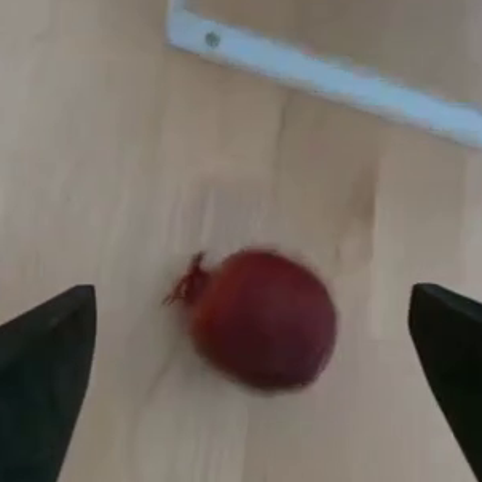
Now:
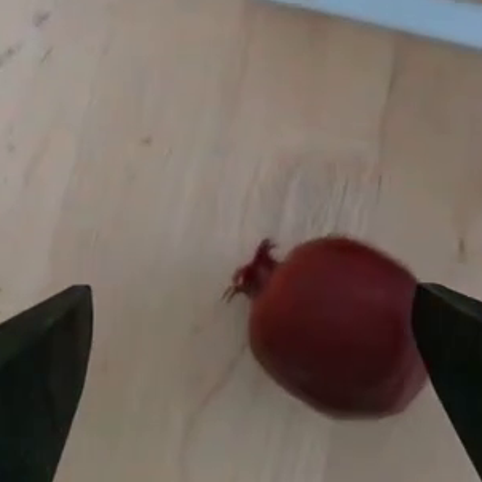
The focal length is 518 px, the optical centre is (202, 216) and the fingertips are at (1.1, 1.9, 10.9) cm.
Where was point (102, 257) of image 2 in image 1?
[44, 274]
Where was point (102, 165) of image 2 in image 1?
[37, 188]
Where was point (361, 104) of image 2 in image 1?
[259, 140]
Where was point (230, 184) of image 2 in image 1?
[156, 205]
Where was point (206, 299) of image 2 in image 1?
[141, 305]
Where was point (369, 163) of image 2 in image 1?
[266, 189]
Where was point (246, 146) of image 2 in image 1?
[168, 172]
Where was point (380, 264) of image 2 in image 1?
[298, 267]
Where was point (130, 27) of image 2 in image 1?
[59, 60]
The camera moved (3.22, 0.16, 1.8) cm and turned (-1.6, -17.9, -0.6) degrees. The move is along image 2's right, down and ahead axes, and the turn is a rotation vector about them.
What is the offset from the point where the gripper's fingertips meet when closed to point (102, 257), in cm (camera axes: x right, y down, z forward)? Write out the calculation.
Match in image 1: (44, 274)
Lens distortion: small
Without the rotation = (44, 274) rotated by (1.6, 17.9, 0.6) degrees = (210, 256)
Parallax in x = 210 - 102 = 108 px
Pixels from centre = 210 - 202 = 8 px
Depth = (focal length * move right - pixels from centre * move ahead) / parallax = (518 * 3.22 - 8 * 1.8) / 108 = (1667.96 - 14.4) / 108 = 1653.56 / 108 = 15.3 cm
Right of the camera = (x - centre x) * depth / focal length = (102 - 202) * 15.3 / 518 = -3.0 cm
Down from the camera = (y - centre y) * depth / focal length = (257 - 216) * 15.3 / 518 = 1.2 cm
From the fingertips = (right, down, depth) - fingertips = (-3.0, 1.2, 15.3) - (1.1, 1.9, 10.9) = (-4.1, -0.7, 4.4) cm
Between the fingers? no
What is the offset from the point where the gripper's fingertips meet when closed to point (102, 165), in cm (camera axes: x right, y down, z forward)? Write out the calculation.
Match in image 1: (37, 188)
Lens distortion: small
Without the rotation = (37, 188) rotated by (1.6, 17.9, 0.6) degrees = (204, 174)
Parallax in x = 204 - 102 = 102 px
Pixels from centre = 204 - 202 = 2 px
Depth = (focal length * move right - pixels from centre * move ahead) / parallax = (518 * 3.22 - 2 * 1.8) / 102 = (1667.96 - 3.6) / 102 = 1664.36 / 102 = 16.3 cm
Right of the camera = (x - centre x) * depth / focal length = (102 - 202) * 16.3 / 518 = -3.1 cm
Down from the camera = (y - centre y) * depth / focal length = (165 - 216) * 16.3 / 518 = -1.6 cm
From the fingertips = (right, down, depth) - fingertips = (-3.1, -1.6, 16.3) - (1.1, 1.9, 10.9) = (-4.2, -3.5, 5.4) cm
Between the fingers? no
